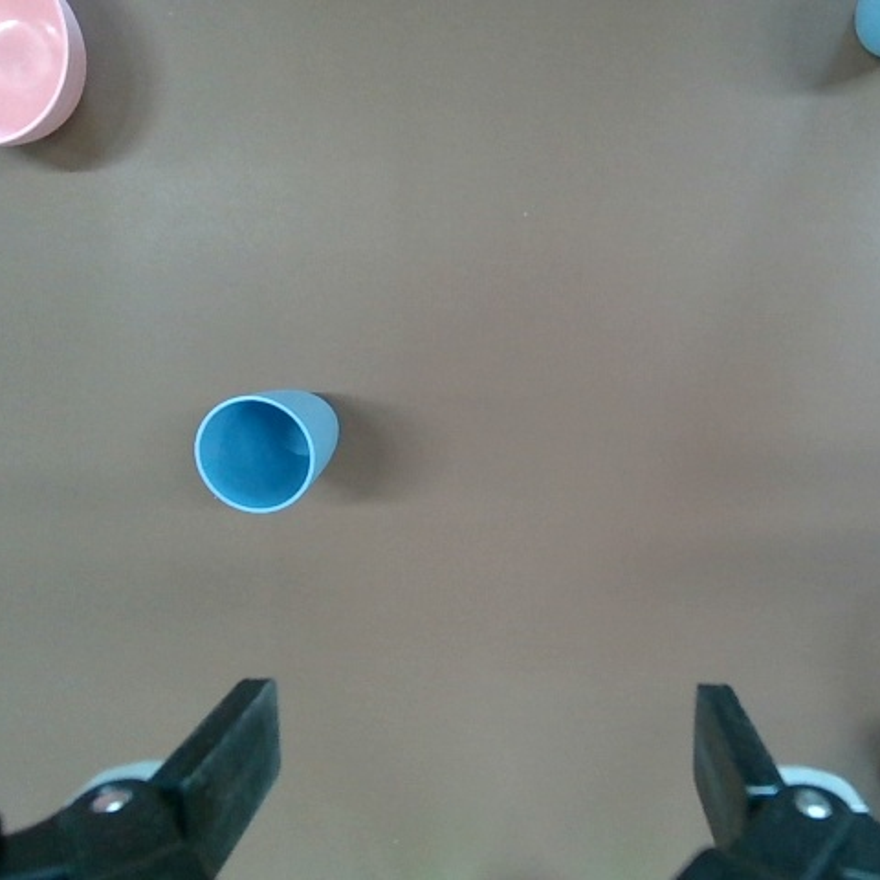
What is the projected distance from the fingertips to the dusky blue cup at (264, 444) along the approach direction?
Roughly 378 mm.
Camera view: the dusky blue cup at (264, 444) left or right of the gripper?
Left.
